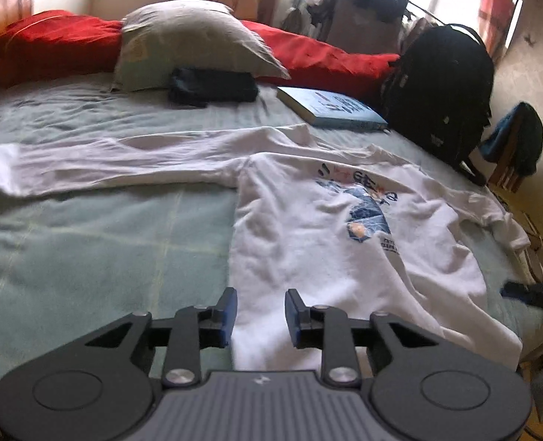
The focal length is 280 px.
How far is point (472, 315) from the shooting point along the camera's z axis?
269 millimetres

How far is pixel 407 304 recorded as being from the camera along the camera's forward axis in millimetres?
241

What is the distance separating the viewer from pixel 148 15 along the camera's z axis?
2.060 ft

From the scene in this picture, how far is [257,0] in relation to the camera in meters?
1.390

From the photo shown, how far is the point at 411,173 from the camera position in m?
0.494

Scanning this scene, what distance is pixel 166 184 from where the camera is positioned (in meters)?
0.315

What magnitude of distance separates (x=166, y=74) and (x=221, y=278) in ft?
1.771

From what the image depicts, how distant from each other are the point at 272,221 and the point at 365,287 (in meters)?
0.124

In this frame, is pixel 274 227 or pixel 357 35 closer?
pixel 274 227

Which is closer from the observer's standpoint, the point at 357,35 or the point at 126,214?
the point at 126,214

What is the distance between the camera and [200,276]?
235mm

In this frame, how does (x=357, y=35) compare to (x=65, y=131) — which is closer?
(x=65, y=131)

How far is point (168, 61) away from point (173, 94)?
0.125 m

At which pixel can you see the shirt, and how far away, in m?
(324,239), 0.311 m

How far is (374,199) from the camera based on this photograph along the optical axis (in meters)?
0.404

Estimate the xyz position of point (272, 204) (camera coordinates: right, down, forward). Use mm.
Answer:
(2, -18, 326)

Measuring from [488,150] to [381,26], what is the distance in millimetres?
1178

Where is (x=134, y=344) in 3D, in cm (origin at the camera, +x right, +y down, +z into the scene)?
(-4.0, 3.6, 6.8)
